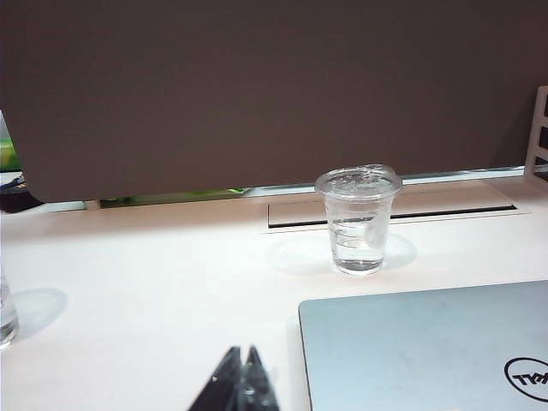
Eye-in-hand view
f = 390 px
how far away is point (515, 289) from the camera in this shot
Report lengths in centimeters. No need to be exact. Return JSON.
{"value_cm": 37}
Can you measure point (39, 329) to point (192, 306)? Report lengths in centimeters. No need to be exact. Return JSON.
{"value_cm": 15}
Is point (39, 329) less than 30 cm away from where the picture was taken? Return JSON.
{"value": false}
